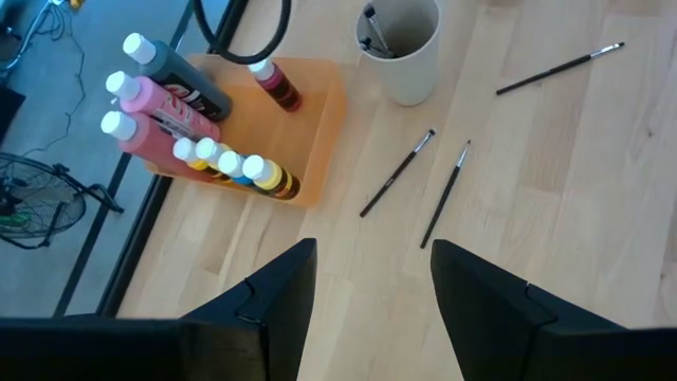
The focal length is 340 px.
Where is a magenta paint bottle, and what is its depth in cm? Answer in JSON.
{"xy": [146, 100], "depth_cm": 40.3}
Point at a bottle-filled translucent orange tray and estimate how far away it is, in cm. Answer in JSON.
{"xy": [292, 138], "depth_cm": 49.0}
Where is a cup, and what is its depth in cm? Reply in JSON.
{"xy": [407, 17], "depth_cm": 37.0}
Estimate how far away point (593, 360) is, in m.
0.05
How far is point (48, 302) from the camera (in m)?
1.73
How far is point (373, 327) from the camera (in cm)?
39.1
